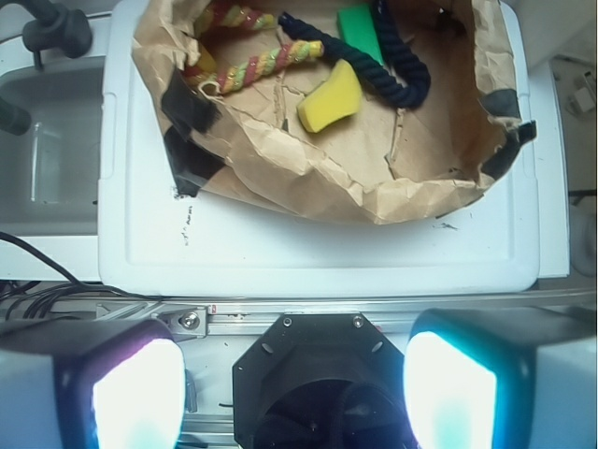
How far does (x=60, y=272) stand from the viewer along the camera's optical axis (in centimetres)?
26.5

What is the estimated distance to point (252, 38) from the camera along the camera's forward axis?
0.837 ft

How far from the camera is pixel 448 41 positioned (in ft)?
0.81

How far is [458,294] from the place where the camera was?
25.4 centimetres

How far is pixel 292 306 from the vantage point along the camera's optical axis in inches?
10.08

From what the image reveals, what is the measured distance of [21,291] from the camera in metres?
0.27

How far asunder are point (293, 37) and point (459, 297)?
0.26 m

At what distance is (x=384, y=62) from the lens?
25.3 cm

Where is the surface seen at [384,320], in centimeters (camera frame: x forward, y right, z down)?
(25.4, 8.4, 7.6)

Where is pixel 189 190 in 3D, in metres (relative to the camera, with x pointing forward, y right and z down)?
(0.258, -0.080, -0.032)

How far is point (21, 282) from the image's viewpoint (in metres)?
0.27

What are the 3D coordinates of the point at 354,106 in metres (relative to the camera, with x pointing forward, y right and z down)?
(0.242, 0.056, -0.097)

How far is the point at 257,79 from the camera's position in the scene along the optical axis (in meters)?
0.25
